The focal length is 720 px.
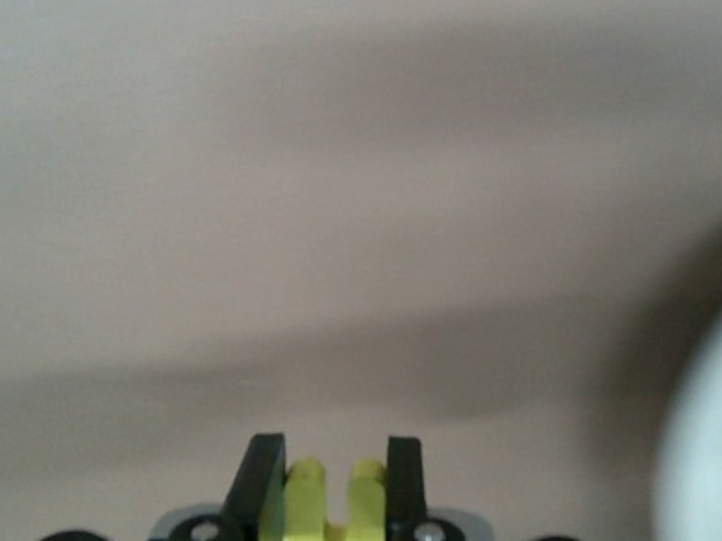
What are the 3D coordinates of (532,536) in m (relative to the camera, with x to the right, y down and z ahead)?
(0.059, 0.091, 0.250)

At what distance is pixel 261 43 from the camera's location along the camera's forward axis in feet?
0.626

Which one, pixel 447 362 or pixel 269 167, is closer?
pixel 269 167

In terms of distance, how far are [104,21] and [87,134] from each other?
0.103 ft

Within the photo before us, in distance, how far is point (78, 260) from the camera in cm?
21.2

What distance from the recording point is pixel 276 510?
0.494 feet

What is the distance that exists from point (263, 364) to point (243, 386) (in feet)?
0.033

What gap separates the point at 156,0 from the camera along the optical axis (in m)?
0.186

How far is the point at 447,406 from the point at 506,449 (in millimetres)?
26

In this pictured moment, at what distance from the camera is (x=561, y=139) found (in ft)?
0.658

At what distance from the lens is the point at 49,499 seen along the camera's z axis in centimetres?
24.2

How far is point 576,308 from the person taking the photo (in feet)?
0.720

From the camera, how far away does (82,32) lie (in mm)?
189

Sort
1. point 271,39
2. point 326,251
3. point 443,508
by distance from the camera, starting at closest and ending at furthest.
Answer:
point 271,39 < point 326,251 < point 443,508

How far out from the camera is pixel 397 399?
23.1 centimetres

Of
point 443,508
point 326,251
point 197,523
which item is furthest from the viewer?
point 443,508

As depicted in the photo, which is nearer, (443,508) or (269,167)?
(269,167)

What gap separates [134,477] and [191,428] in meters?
0.027

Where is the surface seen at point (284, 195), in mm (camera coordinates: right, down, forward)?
(-22, -22, 206)

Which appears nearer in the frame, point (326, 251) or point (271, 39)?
point (271, 39)

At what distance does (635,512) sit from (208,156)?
0.605 feet

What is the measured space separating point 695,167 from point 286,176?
0.119 metres

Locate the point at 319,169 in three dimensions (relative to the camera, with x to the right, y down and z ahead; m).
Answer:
(-0.012, -0.029, 0.203)
